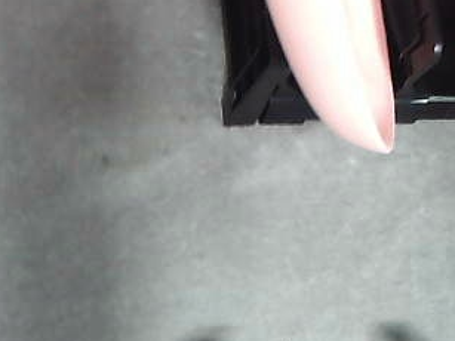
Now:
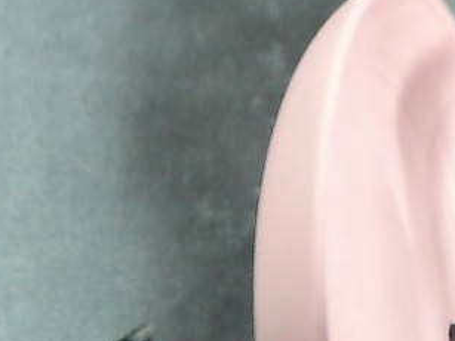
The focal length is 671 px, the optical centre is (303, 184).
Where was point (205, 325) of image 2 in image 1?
[126, 14]
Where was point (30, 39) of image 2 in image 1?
out of view
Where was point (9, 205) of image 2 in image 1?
out of view
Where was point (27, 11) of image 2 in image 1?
out of view
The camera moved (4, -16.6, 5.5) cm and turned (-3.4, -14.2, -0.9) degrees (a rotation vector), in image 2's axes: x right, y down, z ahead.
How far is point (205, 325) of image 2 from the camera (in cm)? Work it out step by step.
Same point in image 1: (126, 14)
Lens distortion: small
Corrected for the turn = (126, 14) rotated by (3.4, 14.2, 0.9) degrees = (298, -24)
Disparity in y = -24 − 325 = -349 px
Pixels from centre = -24 − 184 = -208 px
Depth = (focal length × move down − pixels from centre × move ahead) ÷ disparity = (671 × (-16.6) − (-208) × 5.5) ÷ (-349) = (-11138.6 − (-1144)) ÷ (-349) = -9994.6 ÷ (-349) = 28.6 cm
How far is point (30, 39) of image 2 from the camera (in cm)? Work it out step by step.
Same point in image 1: out of view, so can't triangulate
Depth ≈ 30.3 cm
